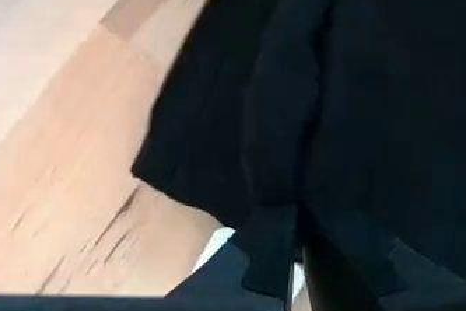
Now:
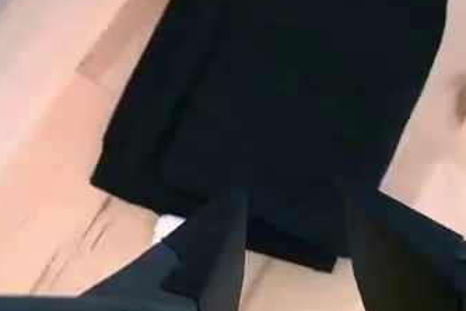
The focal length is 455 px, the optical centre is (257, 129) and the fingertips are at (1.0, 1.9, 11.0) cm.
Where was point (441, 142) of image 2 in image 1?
out of view
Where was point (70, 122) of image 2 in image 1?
[90, 89]
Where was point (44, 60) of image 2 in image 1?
[59, 4]
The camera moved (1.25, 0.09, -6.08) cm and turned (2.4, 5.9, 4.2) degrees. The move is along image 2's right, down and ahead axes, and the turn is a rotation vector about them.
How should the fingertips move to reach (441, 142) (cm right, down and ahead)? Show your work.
In image 1: out of view, so can't triangulate
Depth: about 23.3 cm
Right of the camera = (x - centre x) * depth / focal length = (441 - 257) * 23.3 / 455 = 9.4 cm
Down from the camera = (y - centre y) * depth / focal length = (142 - 129) * 23.3 / 455 = 0.7 cm
Offset = (right, down, depth) - fingertips = (9.4, 0.7, 23.3) - (1.0, 1.9, 11.0) = (8.4, -1.2, 12.3) cm
Between the fingers? no
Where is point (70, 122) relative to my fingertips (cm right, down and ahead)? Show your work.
In image 1: (90, 89)
Lens distortion: small
Without the rotation = (90, 89) rotated by (-2.4, -5.9, -4.2) degrees = (33, 121)
Disparity in x = 33 - 70 = -37 px
Pixels from centre = 33 - 257 = -224 px
Depth = (focal length * move right - pixels from centre * move ahead) / disparity = (455 * 1.25 - (-224) * (-6.08)) / (-37) = (568.75 - 1361.92) / (-37) = -793.17 / (-37) = 21.4 cm
Right of the camera = (x - centre x) * depth / focal length = (70 - 257) * 21.4 / 455 = -8.8 cm
Down from the camera = (y - centre y) * depth / focal length = (122 - 129) * 21.4 / 455 = -0.3 cm
Offset = (right, down, depth) - fingertips = (-8.8, -0.3, 21.4) - (1.0, 1.9, 11.0) = (-9.8, -2.2, 10.4) cm
Between the fingers? no
